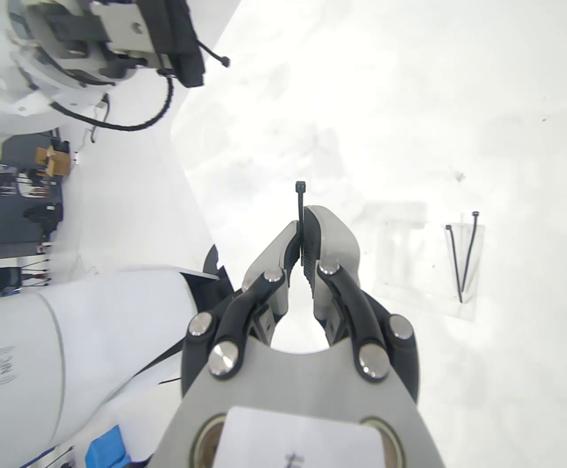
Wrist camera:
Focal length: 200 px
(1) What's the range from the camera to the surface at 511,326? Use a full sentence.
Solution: The camera sees the surface at 511,326 at a depth of 19.9 cm.
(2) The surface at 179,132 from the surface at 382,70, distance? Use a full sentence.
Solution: In the real scene, the surface at 179,132 and the surface at 382,70 are separated by 47.1 cm, point to point.
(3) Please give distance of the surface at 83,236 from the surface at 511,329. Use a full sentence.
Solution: The real-world distance between the surface at 83,236 and the surface at 511,329 is approximately 429.3 cm.
